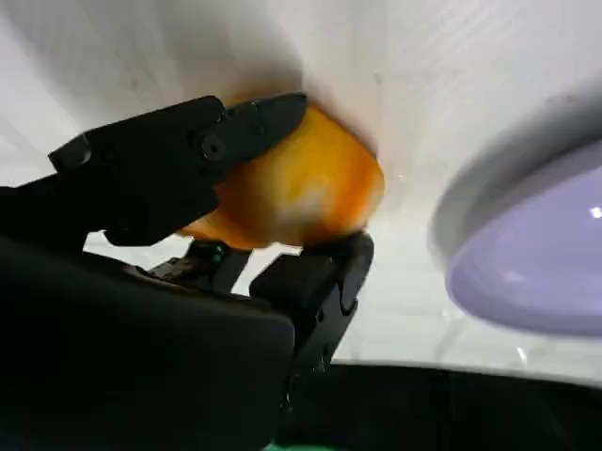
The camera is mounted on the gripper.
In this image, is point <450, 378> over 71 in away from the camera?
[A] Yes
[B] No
[B]
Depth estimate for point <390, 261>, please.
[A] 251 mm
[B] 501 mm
[A]
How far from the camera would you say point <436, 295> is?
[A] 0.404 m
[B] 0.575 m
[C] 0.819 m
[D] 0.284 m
[D]
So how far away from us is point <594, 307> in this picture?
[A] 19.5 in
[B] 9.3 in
[B]
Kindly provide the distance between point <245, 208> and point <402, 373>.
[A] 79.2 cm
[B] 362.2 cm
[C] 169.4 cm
[A]
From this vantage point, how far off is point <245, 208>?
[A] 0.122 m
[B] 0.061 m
[A]
